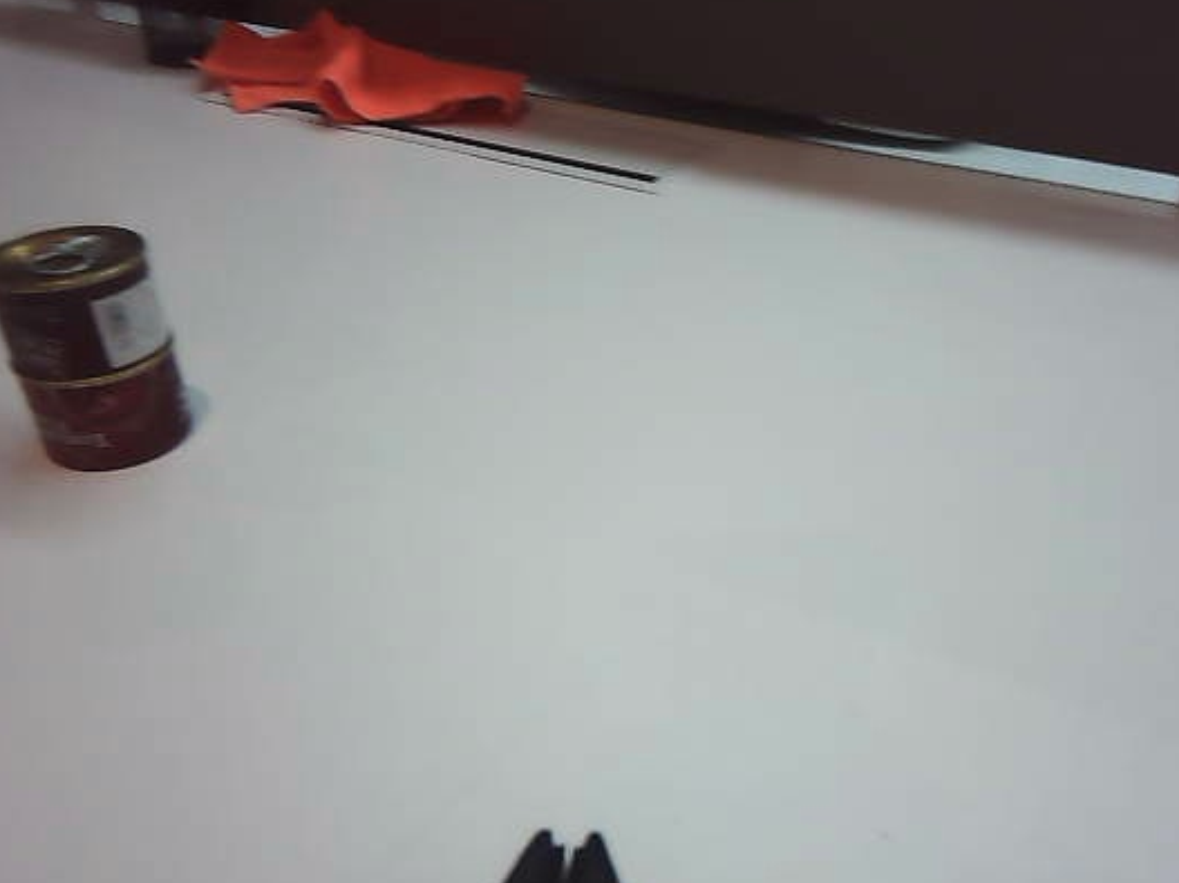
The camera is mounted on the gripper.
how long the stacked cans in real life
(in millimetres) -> 87 mm
